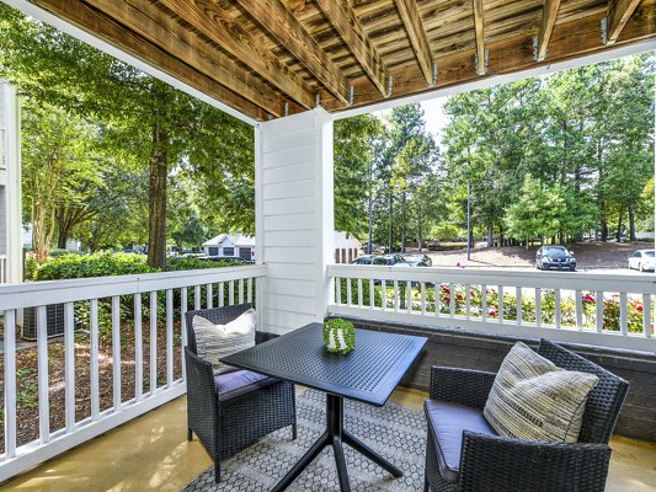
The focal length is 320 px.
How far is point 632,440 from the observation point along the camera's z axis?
83.2 inches

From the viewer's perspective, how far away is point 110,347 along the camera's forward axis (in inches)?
174

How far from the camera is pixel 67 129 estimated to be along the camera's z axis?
23.6 feet

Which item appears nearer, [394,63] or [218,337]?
[218,337]

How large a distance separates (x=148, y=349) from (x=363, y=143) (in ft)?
14.0

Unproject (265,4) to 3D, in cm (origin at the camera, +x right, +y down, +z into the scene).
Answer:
(-40, -159, 211)

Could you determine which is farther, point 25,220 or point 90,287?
point 25,220

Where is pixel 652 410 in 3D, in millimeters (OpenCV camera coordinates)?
(2228, 1125, 2061)

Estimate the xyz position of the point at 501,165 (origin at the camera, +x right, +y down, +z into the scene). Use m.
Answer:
(1.69, -0.78, 2.99)

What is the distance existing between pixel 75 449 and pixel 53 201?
9.50m

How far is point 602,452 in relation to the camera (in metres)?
1.09

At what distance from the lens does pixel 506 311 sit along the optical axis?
291 centimetres

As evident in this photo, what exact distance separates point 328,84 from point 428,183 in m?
1.44

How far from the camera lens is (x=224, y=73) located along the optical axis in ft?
9.32

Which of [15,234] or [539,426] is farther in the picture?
[15,234]

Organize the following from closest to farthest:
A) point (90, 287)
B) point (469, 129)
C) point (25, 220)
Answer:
point (90, 287), point (469, 129), point (25, 220)

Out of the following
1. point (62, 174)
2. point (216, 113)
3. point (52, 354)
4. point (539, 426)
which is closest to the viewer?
point (539, 426)

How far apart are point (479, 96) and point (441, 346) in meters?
2.51

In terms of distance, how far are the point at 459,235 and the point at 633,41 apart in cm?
187

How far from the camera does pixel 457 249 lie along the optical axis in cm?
315

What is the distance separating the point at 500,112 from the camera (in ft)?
9.95

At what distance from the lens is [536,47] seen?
234cm

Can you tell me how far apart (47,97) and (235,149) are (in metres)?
2.51
